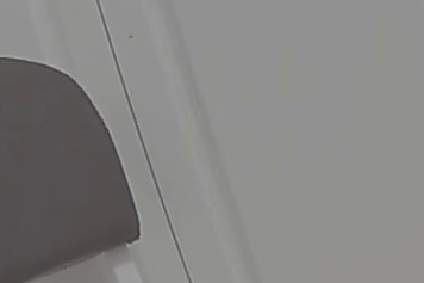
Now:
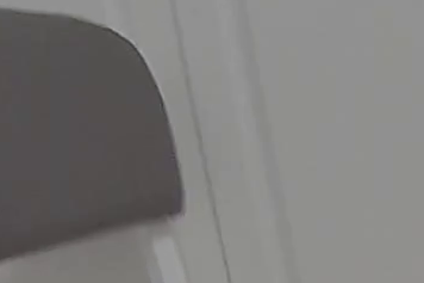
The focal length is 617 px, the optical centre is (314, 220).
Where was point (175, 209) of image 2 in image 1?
[132, 234]
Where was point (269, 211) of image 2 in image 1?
[227, 224]
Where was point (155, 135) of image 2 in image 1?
[105, 164]
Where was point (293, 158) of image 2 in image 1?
[244, 169]
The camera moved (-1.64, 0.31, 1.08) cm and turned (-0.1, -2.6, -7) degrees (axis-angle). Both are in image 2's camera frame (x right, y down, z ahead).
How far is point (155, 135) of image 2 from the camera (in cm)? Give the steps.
In image 1: (105, 164)
Lens distortion: too large to triangulate
Depth by eye ~ 56.2 cm
